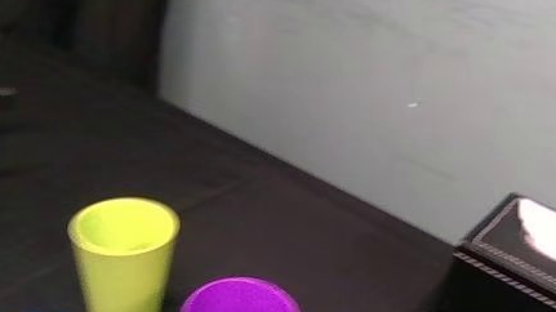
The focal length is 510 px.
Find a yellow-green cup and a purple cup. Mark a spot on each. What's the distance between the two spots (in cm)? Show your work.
Yellow-green cup: at (124, 237), depth ≈ 35.8 cm
Purple cup: at (232, 308), depth ≈ 31.3 cm
Gap across the image ≈ 9.4 cm
Depth gap = 35.8 - 31.3 = 4.5 cm
Straight-line distance = √(gap across the image² + depth gap²) = √(9.4² + 4.5²) = 10.4 cm
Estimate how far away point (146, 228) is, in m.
0.36
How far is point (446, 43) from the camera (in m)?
0.75
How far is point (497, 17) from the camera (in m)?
0.70
